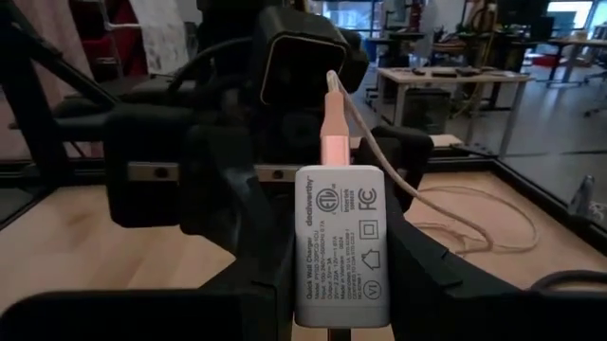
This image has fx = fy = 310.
Give me the direct distance from the white charger block at (343, 247) to pixel (405, 100).
A) 298.0 centimeters
B) 933.1 centimeters
C) 527.4 centimeters
D) 1651.1 centimeters

A

Distance from pixel (125, 58) to pixel (56, 61)?
A) 17.7 centimeters
B) 81.6 centimeters
C) 38.1 centimeters
D) 175.2 centimeters

D

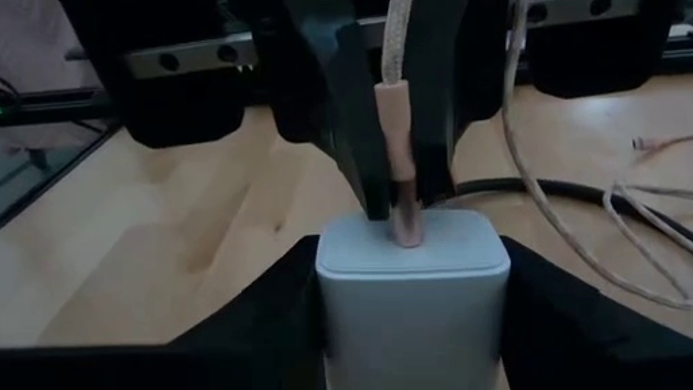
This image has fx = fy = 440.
Give me the direct distance from the white charger block at (410, 301) to pixel (448, 382).

2.2 centimeters.

Distance from pixel (642, 99) to pixel (68, 340)?
A) 49.9 centimeters
B) 23.8 centimeters

A

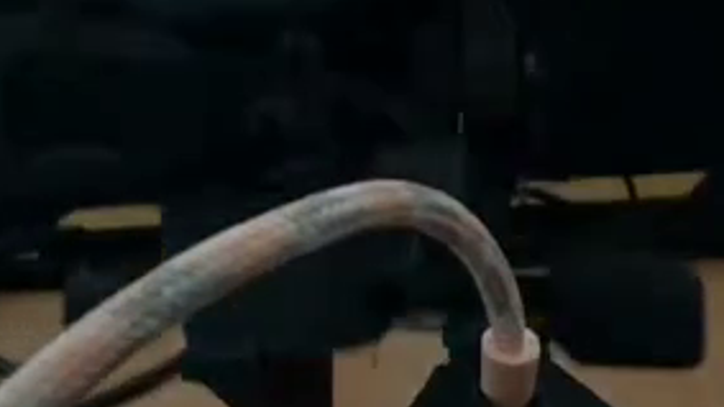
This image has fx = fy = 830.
Give me the direct distance from pixel (594, 311) to pixel (681, 336).

2.0 centimeters.

Distance from pixel (6, 270) to pixel (8, 264)?

0.5 centimeters.

